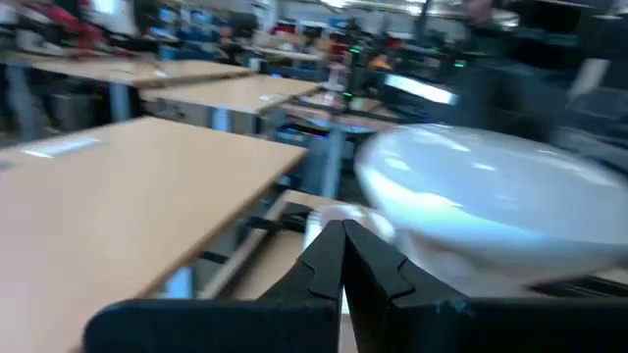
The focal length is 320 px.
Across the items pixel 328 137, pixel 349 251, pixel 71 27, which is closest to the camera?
pixel 349 251

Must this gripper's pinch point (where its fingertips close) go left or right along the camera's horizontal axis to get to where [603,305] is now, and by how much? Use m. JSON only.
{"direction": "right", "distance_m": 0.022}

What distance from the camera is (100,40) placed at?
9.879ft

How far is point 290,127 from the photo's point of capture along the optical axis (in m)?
2.323

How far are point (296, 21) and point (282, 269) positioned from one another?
16.095 ft

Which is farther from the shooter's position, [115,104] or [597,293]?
[115,104]

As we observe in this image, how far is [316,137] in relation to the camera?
2229mm

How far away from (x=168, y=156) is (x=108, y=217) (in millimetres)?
375

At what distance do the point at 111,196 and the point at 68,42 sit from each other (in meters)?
2.984

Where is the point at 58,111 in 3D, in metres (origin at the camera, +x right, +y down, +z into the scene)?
(-2.334, -0.613, 2.846)

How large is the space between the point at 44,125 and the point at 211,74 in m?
1.588

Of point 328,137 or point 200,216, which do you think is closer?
point 200,216

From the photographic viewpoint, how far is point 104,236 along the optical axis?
1.939 ft

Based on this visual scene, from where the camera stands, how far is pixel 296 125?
2.318 metres

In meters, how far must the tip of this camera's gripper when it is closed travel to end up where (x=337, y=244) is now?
0.027

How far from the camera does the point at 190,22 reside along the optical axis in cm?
444.2

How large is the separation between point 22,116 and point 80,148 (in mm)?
2328

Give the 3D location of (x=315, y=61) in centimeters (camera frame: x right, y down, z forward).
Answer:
(-0.7, -150.6, 405.9)

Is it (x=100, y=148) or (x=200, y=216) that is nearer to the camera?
(x=200, y=216)

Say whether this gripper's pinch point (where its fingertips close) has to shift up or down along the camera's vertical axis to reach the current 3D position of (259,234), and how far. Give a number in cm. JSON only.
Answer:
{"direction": "down", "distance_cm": 8.6}

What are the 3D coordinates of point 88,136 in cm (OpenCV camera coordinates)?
(-77.8, -14.4, 107.7)

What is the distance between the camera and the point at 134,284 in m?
0.494

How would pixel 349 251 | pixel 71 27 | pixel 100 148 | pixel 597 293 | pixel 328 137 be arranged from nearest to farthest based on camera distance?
pixel 349 251
pixel 597 293
pixel 100 148
pixel 328 137
pixel 71 27

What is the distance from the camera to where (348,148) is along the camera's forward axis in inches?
86.70

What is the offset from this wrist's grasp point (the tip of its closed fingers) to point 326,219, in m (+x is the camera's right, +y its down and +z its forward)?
(0.005, 0.040, 0.359)

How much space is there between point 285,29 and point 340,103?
3358 millimetres

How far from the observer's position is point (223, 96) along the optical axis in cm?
211.2
